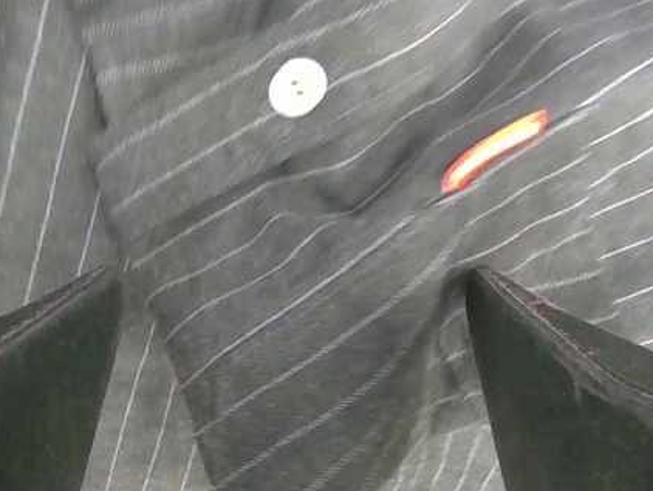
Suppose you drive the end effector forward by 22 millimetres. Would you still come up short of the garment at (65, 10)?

Yes.

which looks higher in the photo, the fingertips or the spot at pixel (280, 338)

The fingertips.

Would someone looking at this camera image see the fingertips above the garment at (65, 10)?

No.

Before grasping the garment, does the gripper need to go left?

Yes.

